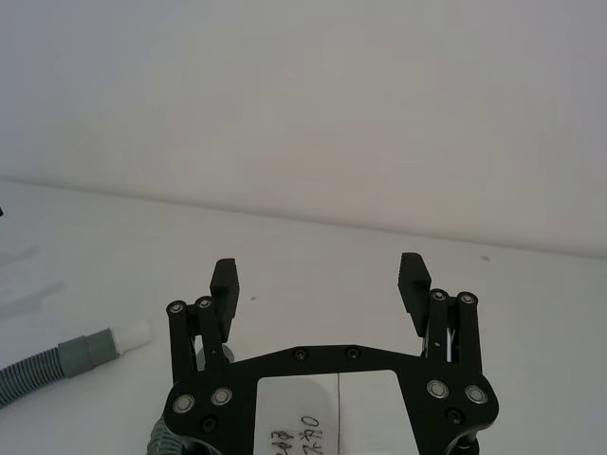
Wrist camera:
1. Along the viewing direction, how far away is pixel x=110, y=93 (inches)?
Around 18.2 in
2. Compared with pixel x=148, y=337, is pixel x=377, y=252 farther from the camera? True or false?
True
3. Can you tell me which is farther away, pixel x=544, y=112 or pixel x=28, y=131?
Pixel x=28, y=131
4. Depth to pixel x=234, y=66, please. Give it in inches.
Around 16.3 in
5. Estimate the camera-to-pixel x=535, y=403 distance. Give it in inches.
Around 10.9 in
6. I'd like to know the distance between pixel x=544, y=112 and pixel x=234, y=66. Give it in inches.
Around 13.1 in
